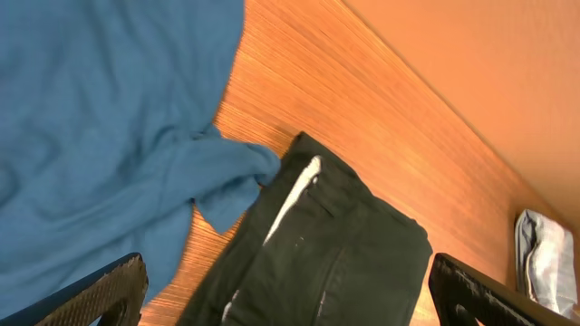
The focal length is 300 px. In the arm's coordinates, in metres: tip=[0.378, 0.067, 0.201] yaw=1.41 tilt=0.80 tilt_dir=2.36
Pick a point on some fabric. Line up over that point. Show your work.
Fabric: at (115, 64)
Spot straight below the gripper: (174, 231)
Offset right in the picture ≈ -0.060 m
Offset up in the picture ≈ 0.140 m
Picture right, in the arm's axes = (cos(yaw), sin(yaw)) = (cos(1.41), sin(1.41)) = (0.160, 0.987)
Picture up, in the arm's axes = (-sin(yaw), cos(yaw)) = (-0.987, 0.160)
Move = offset right · picture right + offset up · picture up = -0.060 · (0.160, 0.987) + 0.140 · (-0.987, 0.160) = (-0.148, -0.037) m
Goal = tip + move = (0.378, 0.067) + (-0.148, -0.037) = (0.230, 0.030) m
Length of the move = √((-0.148)² + (-0.037)²) = 0.153 m
Lined up already (within 0.02 m)? 0.153 ≥ 0.02, so no
